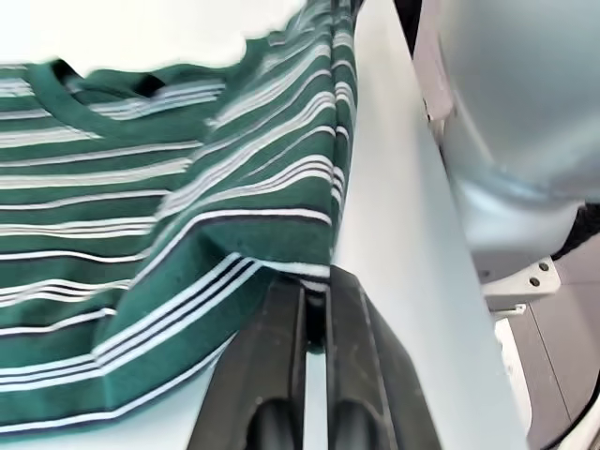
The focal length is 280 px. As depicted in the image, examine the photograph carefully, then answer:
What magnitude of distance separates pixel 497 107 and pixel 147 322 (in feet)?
0.53

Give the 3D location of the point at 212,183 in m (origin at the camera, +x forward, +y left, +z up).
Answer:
(0.133, 0.044, 0.029)

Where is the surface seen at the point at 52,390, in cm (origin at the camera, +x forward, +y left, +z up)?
(10.3, 9.3, -5.3)

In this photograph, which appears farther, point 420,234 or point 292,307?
point 420,234

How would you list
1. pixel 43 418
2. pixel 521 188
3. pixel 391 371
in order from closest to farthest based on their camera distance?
pixel 391 371 → pixel 43 418 → pixel 521 188

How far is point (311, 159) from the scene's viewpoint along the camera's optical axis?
11.2cm

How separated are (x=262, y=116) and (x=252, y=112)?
1.1 cm

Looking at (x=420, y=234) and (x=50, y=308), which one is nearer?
(x=50, y=308)

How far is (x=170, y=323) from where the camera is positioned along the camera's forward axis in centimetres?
10.3

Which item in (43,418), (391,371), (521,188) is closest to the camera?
(391,371)

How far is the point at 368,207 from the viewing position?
171 mm

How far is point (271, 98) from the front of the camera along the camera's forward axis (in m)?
0.17

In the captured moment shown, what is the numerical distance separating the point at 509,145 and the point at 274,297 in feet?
0.40

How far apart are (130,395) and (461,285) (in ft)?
0.52

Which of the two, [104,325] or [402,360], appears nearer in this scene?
[402,360]

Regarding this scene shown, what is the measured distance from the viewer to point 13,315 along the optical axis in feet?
0.36

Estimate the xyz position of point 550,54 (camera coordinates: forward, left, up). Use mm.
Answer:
(94, -82, 64)

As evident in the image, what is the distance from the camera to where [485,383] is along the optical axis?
128 mm

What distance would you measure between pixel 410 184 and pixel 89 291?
0.583ft

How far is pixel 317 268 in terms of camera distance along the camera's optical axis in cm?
7.7

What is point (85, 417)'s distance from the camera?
102mm

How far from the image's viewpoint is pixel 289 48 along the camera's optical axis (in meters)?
0.19

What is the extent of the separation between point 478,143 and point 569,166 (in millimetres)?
38
